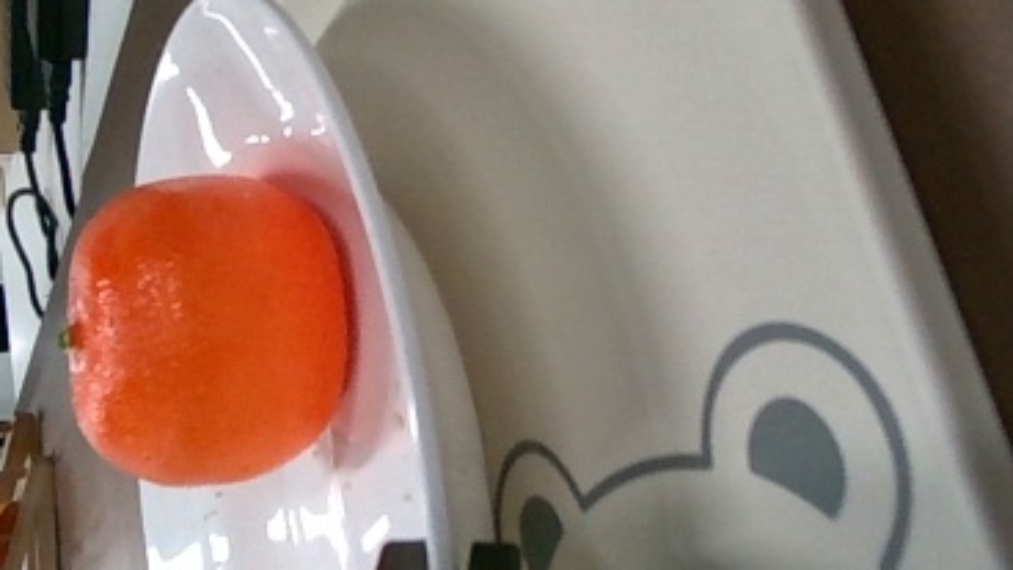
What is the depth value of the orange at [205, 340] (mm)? 213
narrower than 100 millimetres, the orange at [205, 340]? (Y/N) Y
